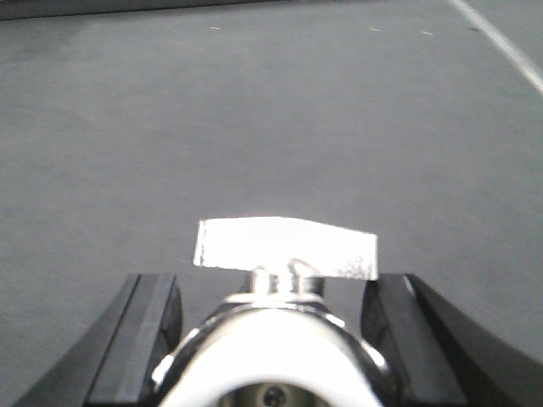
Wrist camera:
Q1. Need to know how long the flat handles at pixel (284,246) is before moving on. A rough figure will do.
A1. 0.05 m

